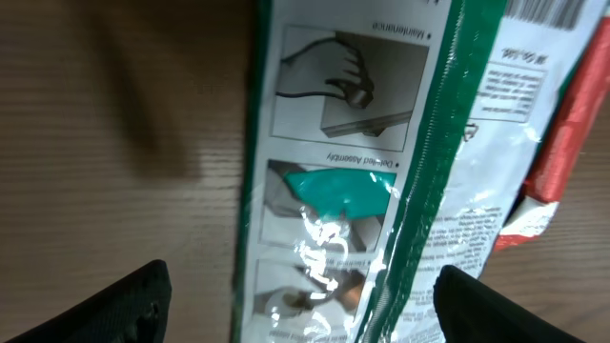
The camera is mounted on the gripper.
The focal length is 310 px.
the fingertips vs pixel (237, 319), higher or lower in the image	higher
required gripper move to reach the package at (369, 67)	right: 2 cm, up: 6 cm and forward: 4 cm
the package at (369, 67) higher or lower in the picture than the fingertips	higher
